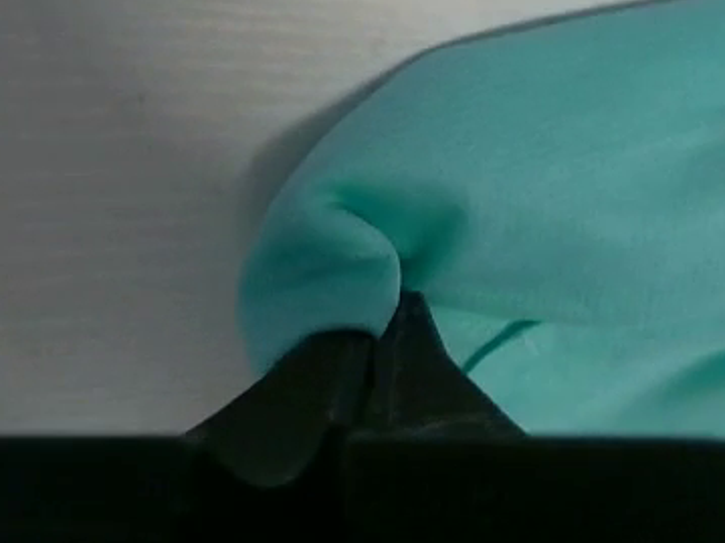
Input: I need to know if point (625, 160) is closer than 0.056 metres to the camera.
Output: Nope.
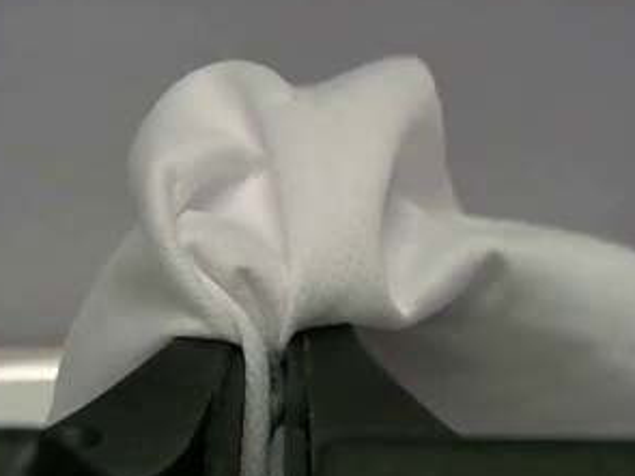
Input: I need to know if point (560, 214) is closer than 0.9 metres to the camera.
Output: Yep.
